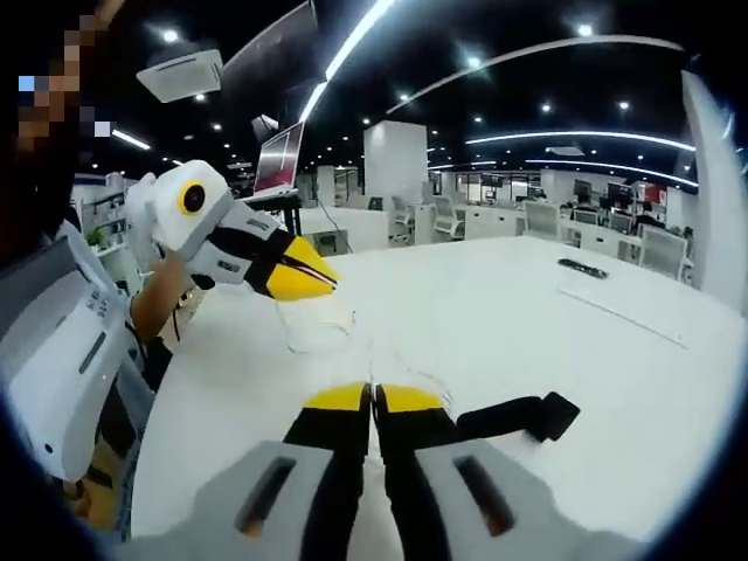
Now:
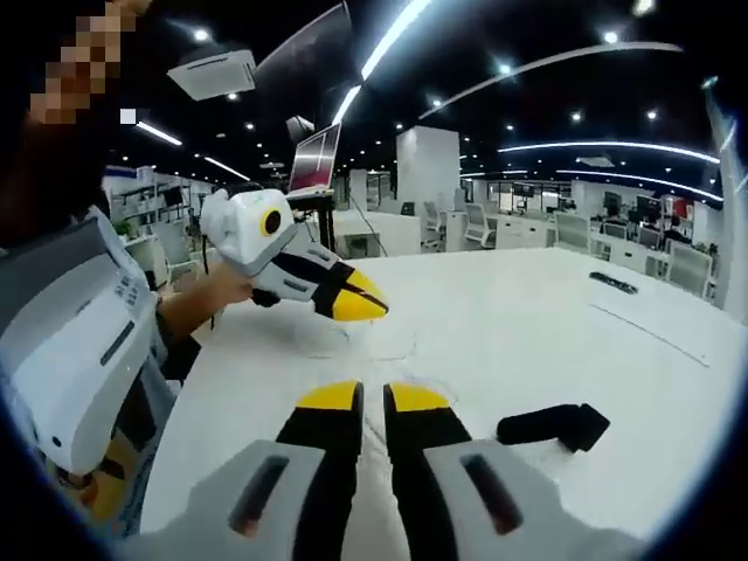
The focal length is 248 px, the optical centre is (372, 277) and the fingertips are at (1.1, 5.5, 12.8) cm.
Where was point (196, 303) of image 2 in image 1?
[154, 300]
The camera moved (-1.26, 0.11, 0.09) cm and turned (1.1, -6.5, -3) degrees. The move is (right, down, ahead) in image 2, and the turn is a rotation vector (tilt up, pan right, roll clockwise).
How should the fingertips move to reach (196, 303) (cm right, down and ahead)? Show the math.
In image 1: (154, 300)
Lens distortion: too large to triangulate
Depth ≈ 25.0 cm
Right of the camera ≈ -21.9 cm
Down from the camera ≈ 3.2 cm
From the fingertips = (right, down, depth) - fingertips = (-21.9, 3.2, 25.0) - (1.1, 5.5, 12.8) = (-23.0, -2.3, 12.2) cm
Between the fingers? no
